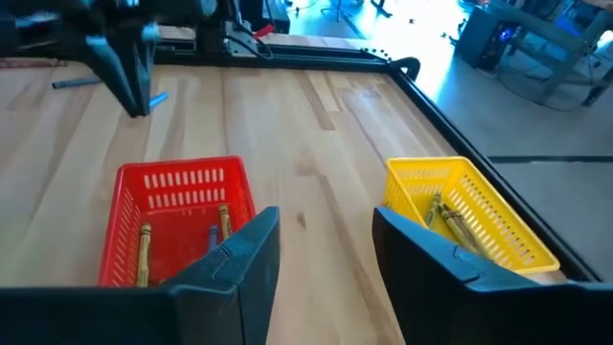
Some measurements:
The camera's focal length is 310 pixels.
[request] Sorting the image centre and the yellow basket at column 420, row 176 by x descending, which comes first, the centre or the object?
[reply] the object
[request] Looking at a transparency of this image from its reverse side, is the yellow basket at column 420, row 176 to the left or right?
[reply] left
